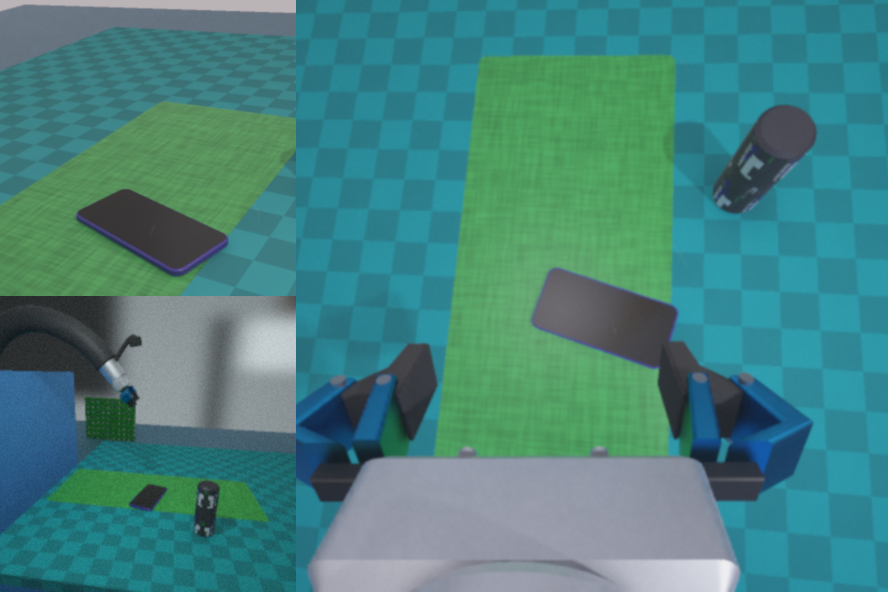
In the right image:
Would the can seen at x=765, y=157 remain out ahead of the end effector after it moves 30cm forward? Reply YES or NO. NO
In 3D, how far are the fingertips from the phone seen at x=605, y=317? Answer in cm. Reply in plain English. I estimate 29.9cm.
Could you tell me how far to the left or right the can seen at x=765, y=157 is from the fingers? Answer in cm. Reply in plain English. About 18.5cm to the right.
